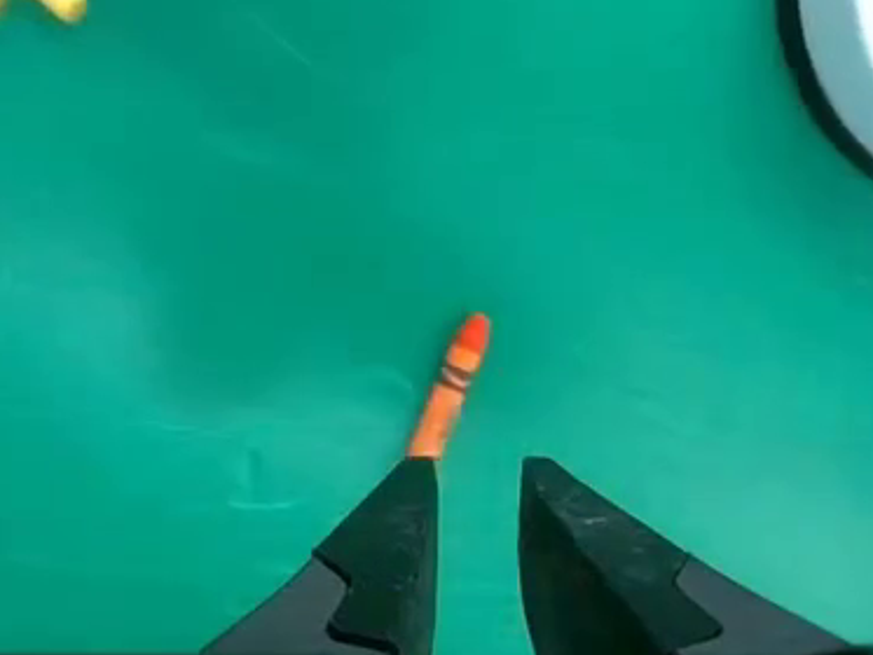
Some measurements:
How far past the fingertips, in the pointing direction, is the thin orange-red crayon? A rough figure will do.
0.10 metres
